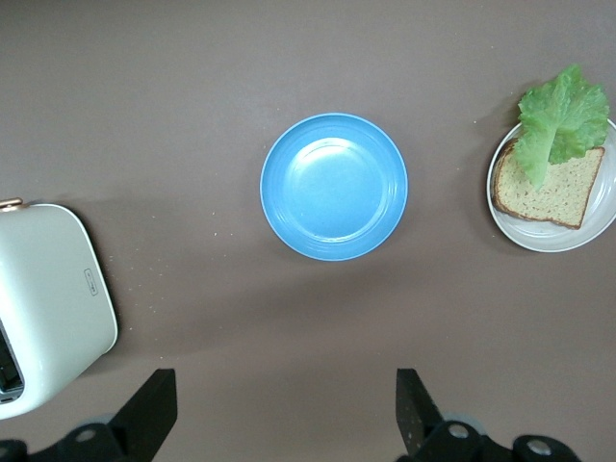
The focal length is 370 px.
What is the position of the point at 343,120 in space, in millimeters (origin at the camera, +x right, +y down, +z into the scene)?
(42, -151, 493)

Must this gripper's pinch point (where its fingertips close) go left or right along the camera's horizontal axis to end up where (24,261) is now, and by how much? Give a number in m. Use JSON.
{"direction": "left", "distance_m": 0.302}

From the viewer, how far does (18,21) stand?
48.0cm

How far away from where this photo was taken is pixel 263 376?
579 mm

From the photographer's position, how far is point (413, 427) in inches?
4.81

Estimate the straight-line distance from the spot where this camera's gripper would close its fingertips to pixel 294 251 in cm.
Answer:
37.9

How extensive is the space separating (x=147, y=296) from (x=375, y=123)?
1.358 ft

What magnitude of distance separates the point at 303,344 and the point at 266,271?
0.416 ft

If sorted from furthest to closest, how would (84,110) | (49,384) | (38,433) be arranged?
(38,433) > (84,110) > (49,384)

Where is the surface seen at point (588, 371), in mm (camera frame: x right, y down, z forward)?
(436, 214, 581)

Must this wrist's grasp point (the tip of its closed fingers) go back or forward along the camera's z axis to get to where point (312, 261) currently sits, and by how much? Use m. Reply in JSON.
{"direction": "forward", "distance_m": 0.380}

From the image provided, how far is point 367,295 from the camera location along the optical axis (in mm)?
555

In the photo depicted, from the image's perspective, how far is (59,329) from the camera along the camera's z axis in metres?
0.43

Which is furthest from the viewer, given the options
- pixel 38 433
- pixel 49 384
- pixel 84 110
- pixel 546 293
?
pixel 38 433

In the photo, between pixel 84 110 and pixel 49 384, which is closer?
pixel 49 384

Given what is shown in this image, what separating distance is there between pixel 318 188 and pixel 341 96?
0.415 feet

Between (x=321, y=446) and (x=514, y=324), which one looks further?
(x=321, y=446)

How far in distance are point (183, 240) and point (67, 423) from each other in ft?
1.19

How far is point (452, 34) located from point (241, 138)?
1.028ft

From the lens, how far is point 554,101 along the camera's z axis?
0.47 metres

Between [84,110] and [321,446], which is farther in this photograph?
[321,446]

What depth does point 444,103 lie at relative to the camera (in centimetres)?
50.4

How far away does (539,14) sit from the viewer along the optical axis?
485 mm

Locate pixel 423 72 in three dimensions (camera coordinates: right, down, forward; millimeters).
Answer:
(151, -218, 497)

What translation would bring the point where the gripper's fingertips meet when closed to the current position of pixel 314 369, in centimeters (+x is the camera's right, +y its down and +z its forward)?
(1.5, 14.6, 41.2)

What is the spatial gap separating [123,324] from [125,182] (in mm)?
214

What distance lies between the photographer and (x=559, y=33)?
19.27 inches
